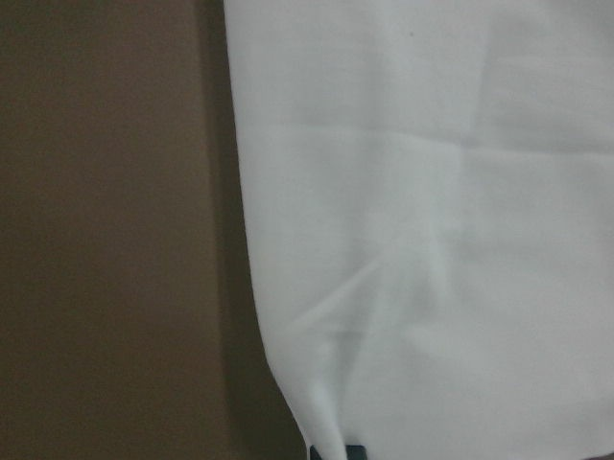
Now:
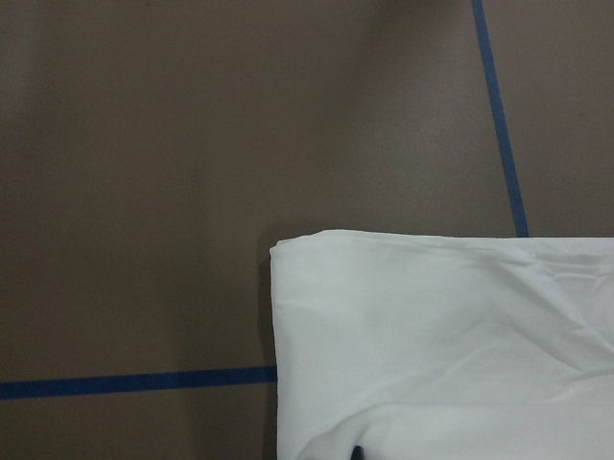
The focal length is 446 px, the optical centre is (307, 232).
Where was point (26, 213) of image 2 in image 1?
out of view
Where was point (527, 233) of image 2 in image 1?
out of view
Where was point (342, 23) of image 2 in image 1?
out of view
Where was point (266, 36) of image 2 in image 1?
out of view
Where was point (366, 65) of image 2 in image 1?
out of view
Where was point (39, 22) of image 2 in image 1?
out of view
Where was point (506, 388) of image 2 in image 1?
out of view
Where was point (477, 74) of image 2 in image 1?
out of view
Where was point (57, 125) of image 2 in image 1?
out of view
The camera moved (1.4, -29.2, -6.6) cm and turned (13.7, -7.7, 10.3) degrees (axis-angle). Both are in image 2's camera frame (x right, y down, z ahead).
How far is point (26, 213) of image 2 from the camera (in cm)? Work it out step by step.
Match in image 1: out of view, so can't triangulate
Estimated depth ≈ 29.9 cm
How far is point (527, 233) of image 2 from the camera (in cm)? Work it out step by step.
Match in image 1: out of view, so can't triangulate
Estimated depth ≈ 32.8 cm
